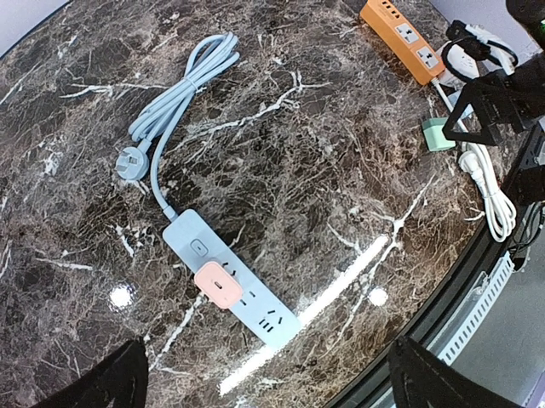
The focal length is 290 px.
I want the one farther from the camera, the pink charger or the orange power strip at pixel (x=385, y=19). The orange power strip
wondering how long the pink charger is 4.2 cm
What's the range from the camera to the light blue power strip at pixel (x=190, y=237)? 28.7 cm
What's the straight distance from the light blue power strip at pixel (x=190, y=237) over to the orange power strip at pixel (x=385, y=19)? 41.6 cm
